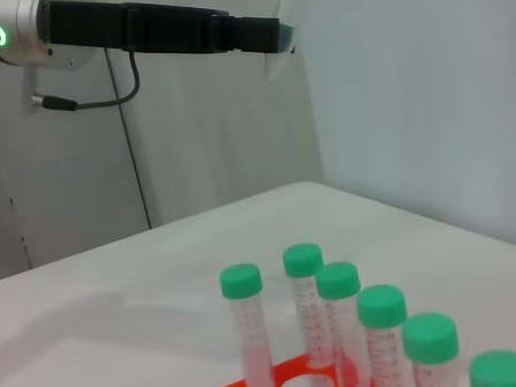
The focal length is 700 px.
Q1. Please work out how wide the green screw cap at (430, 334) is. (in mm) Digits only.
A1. 21

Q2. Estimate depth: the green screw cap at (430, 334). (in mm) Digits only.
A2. 273

